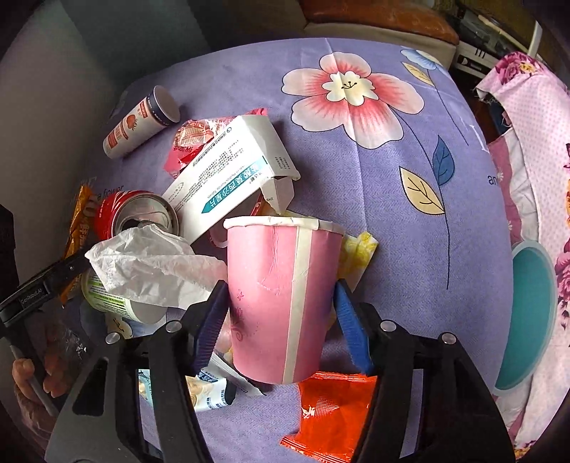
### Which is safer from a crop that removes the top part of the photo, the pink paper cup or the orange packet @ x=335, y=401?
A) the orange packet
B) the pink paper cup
A)

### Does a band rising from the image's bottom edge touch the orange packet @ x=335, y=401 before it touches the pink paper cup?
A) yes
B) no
A)

